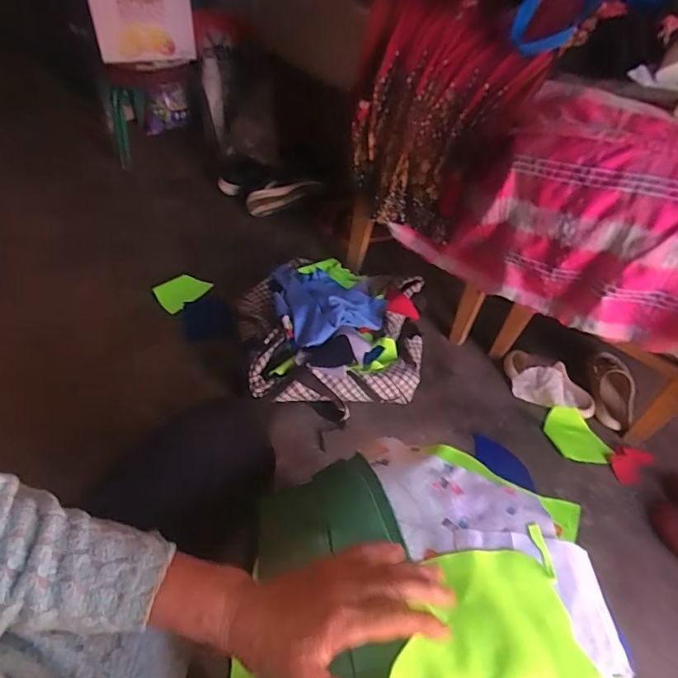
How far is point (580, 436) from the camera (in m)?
1.116
